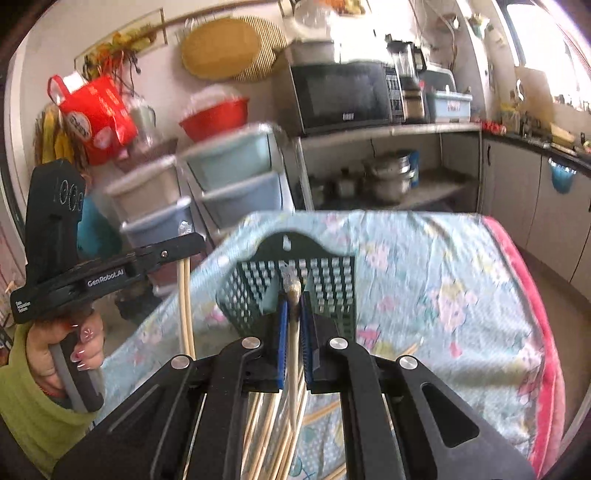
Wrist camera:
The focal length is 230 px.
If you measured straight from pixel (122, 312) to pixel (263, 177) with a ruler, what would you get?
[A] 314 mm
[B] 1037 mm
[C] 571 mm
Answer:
[B] 1037 mm
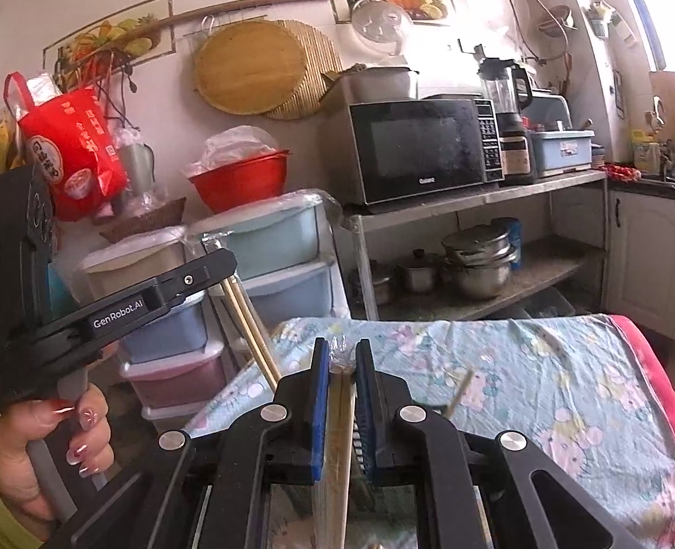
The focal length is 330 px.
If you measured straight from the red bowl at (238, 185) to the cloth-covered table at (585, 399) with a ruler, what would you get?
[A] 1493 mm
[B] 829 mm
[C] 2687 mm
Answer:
[B] 829 mm
